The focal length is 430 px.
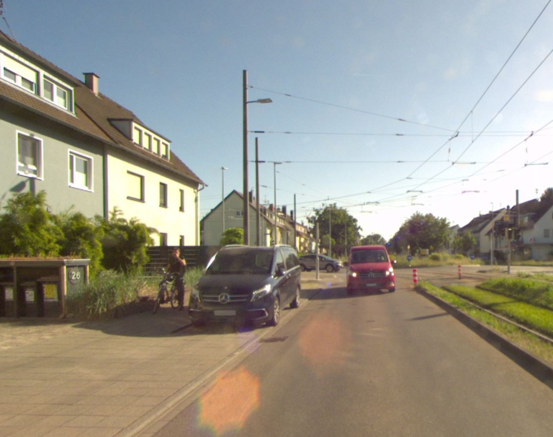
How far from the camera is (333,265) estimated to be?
3673cm

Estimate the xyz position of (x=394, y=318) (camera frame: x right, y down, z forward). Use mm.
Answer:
(3076, 2554, 10528)

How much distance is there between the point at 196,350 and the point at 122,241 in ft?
40.9

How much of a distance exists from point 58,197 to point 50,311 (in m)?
8.35

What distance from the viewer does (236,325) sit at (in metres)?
9.47

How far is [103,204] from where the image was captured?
22021 mm

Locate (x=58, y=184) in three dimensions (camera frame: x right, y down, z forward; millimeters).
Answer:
(-8010, -1179, 19214)

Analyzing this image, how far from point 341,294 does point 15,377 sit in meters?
12.7

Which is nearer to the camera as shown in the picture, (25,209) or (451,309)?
(451,309)

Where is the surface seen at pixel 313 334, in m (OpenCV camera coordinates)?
(0.90, 2.53, 9.31)

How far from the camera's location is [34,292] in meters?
12.1

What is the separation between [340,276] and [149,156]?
14.4 m

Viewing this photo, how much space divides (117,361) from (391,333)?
16.6 ft

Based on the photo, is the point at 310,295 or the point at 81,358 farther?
the point at 310,295

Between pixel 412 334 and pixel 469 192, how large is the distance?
22.9 meters

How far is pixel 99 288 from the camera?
1137 cm

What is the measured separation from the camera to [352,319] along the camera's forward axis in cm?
1094

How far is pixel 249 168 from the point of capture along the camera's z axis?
21.1 metres

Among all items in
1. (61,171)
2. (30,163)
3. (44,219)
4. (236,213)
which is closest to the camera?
(44,219)

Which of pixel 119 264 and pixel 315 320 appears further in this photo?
pixel 119 264

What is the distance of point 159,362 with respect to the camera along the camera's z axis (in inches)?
294

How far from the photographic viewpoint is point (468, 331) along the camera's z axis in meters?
8.13

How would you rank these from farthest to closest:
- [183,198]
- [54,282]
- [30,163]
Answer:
[183,198] > [30,163] > [54,282]
